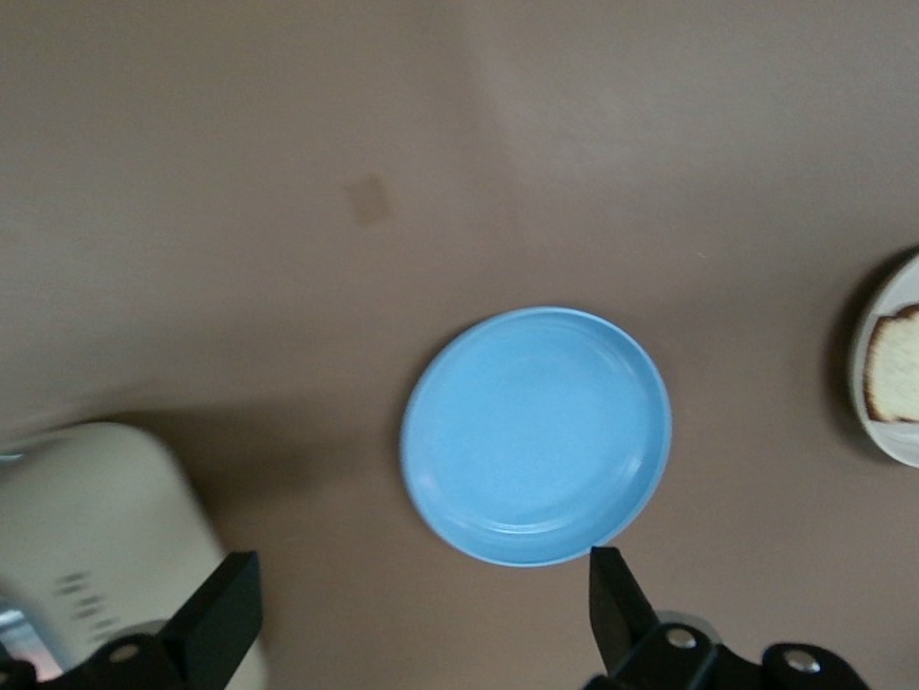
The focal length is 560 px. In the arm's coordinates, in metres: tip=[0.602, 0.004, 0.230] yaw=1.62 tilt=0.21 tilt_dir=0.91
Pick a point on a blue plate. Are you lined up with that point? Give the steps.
Blue plate: at (536, 437)
Spot straight below the gripper: (394, 364)
Error right in the image: about 0.103 m
Error up in the image: about -0.061 m
Image right, in the arm's axes = (cos(yaw), sin(yaw)) = (cos(1.62), sin(1.62)) = (-0.049, 0.999)
Image up, in the arm's axes = (-sin(yaw), cos(yaw)) = (-0.999, -0.049)
Move = error right * image right + error up * image up = 0.103 * (-0.049, 0.999) + (-0.061) * (-0.999, -0.049) = (0.056, 0.106) m
Goal = tip + move = (0.602, 0.004) + (0.056, 0.106) = (0.658, 0.110) m
Length of the move = sqrt(0.056^2 + 0.106^2) = 0.120 m
Lined up (within 0.02 m)? 0.120 >= 0.02, so no
